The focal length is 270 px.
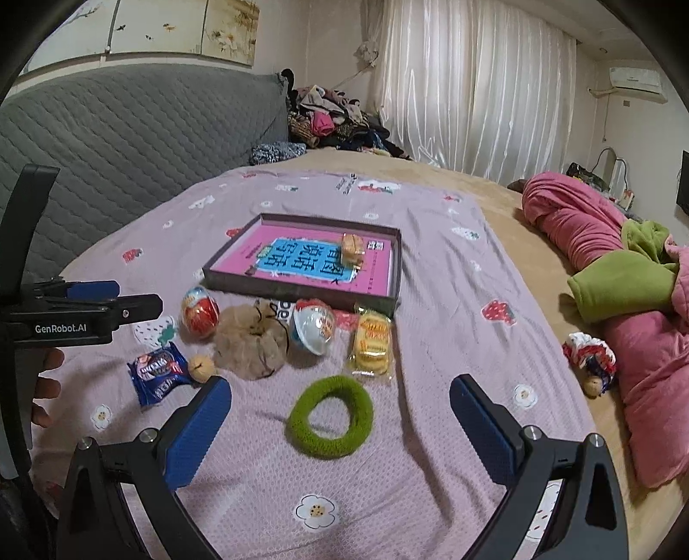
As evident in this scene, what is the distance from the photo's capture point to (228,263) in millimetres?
437

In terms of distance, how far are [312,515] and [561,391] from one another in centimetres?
32.8

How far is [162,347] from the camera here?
0.851 feet

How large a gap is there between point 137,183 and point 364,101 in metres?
2.38

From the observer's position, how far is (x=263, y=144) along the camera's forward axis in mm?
1263

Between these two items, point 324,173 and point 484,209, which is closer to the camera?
point 484,209

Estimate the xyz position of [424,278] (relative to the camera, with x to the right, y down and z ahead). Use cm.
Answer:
(14.0, -3.9, 43.4)

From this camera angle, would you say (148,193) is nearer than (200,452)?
No

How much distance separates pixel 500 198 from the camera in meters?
1.03

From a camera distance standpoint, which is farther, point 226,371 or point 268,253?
point 268,253

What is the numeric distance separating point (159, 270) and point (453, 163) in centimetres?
264.3

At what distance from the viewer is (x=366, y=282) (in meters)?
0.41

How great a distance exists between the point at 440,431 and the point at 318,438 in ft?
0.38

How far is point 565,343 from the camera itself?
32.4 cm

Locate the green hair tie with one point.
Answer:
(330, 414)

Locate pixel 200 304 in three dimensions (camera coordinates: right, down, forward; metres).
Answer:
(-0.168, 0.004, 0.283)

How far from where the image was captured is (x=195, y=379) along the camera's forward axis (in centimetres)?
24.0

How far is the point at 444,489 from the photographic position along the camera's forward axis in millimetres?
172

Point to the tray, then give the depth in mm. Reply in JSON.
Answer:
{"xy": [301, 262], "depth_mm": 448}
